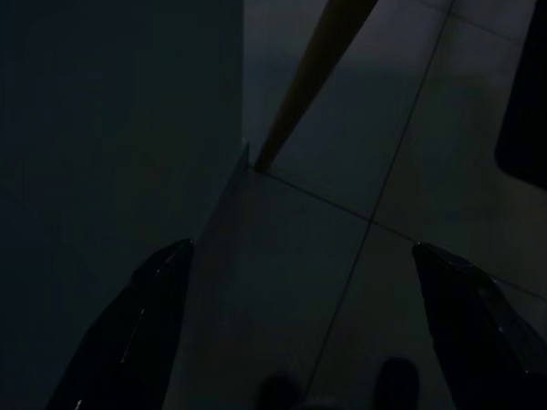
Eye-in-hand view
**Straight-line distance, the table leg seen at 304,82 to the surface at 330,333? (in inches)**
17.2

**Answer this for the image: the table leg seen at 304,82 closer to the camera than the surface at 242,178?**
yes

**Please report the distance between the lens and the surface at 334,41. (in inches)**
16.8

